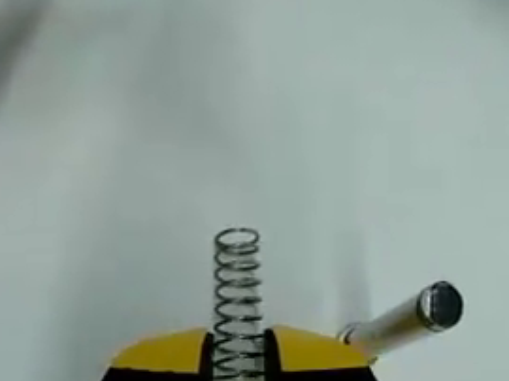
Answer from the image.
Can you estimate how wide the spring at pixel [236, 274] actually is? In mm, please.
16
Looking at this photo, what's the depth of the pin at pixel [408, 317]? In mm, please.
78
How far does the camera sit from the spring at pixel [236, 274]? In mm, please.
135
